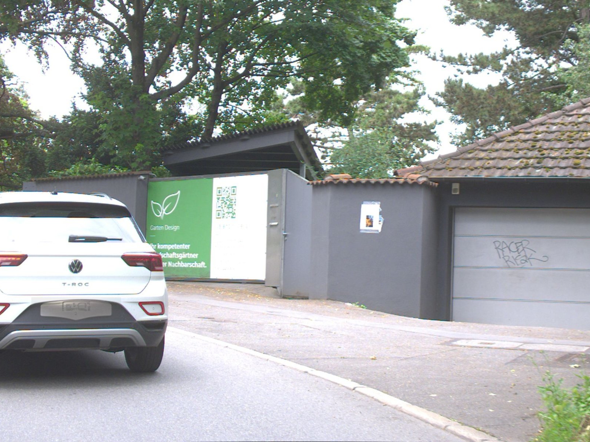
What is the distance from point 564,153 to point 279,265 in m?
5.21

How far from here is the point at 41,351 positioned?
9.44 metres

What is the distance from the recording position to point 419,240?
19.3m

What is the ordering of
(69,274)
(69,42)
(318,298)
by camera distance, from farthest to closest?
(69,42) > (318,298) > (69,274)

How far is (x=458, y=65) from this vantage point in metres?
32.5

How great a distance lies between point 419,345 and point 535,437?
19.8 feet

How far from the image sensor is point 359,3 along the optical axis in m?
25.0

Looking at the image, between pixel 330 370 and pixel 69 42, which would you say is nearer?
pixel 330 370

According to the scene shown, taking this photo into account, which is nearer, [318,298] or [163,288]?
[163,288]

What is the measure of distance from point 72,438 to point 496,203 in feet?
41.6

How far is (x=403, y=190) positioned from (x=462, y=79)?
1182cm

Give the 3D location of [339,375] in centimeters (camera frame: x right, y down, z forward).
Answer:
(39, 135, 1113)

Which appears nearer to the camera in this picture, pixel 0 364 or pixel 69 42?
pixel 0 364

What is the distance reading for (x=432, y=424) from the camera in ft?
27.8

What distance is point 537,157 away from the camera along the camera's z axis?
19.9 meters

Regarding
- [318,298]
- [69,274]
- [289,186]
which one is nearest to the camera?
[69,274]

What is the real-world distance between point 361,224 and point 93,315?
10.5 meters

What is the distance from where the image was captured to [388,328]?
15.9 metres

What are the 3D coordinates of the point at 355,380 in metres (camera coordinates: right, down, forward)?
(0.51, 1.34, 10.71)

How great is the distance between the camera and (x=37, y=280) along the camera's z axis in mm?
9437

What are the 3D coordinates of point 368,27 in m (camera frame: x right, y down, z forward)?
(1.45, -3.80, 25.01)

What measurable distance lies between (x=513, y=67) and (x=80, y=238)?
76.4 ft

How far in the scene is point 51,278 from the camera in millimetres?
9472
